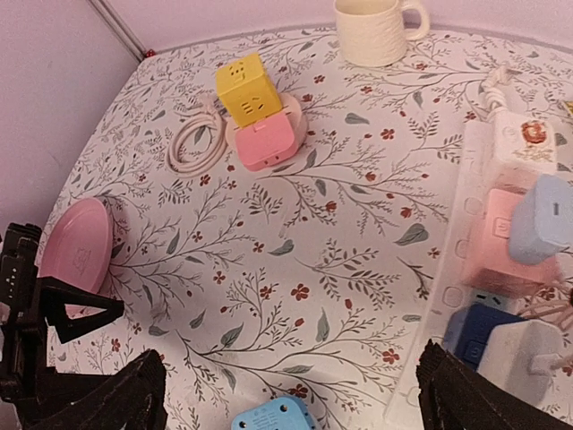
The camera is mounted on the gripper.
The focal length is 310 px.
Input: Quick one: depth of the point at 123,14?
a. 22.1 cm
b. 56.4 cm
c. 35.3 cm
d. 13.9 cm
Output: b
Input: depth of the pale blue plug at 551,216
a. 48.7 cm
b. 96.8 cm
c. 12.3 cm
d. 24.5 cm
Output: c
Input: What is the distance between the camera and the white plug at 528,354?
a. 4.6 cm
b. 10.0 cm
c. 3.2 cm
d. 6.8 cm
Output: b
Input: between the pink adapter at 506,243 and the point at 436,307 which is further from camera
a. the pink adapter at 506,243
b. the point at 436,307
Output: b
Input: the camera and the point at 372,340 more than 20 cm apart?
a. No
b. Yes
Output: b
